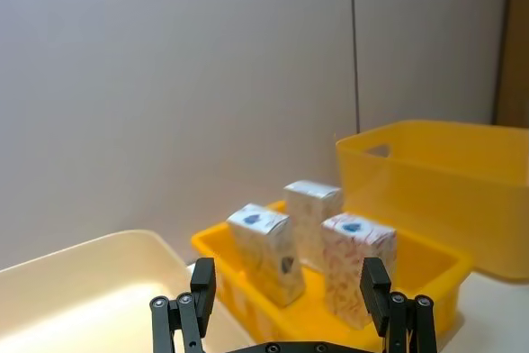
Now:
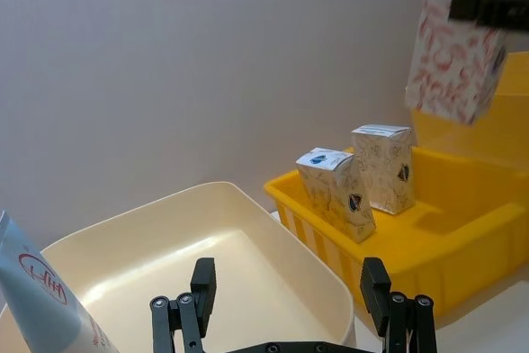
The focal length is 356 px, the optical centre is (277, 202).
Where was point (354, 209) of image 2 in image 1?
[285, 272]
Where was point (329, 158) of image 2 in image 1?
[263, 219]
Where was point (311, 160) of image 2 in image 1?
[244, 220]
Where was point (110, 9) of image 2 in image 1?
[21, 31]
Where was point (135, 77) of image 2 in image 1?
[47, 110]
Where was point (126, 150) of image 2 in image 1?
[27, 192]
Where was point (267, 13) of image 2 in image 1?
[205, 59]
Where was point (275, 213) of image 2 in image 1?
hidden
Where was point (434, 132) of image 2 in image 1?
[359, 190]
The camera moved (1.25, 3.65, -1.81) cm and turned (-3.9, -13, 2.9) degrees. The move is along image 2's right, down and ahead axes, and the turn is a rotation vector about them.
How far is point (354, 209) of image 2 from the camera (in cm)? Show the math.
In image 1: (285, 272)
Lens distortion: small
Corrected for the turn = (285, 272) rotated by (3.9, 13, -2.9) degrees = (370, 246)
Disparity in y = 246 - 209 = 37 px
Pixels from centre = 246 - 202 = 44 px
Depth = (focal length * move down - pixels from centre * move ahead) / disparity = (356 * 3.65 - 44 * (-1.81)) / 37 = (1299.4 - (-79.64)) / 37 = 1379.04 / 37 = 37.3 cm
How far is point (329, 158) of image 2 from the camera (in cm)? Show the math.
In image 1: (263, 219)
Lens distortion: small
Corrected for the turn = (263, 219) rotated by (3.9, 13, -2.9) degrees = (345, 193)
Disparity in y = 193 - 158 = 35 px
Pixels from centre = 193 - 202 = -9 px
Depth = (focal length * move down - pixels from centre * move ahead) / disparity = (356 * 3.65 - (-9) * (-1.81)) / 35 = (1299.4 - 16.29) / 35 = 1283.11 / 35 = 36.7 cm
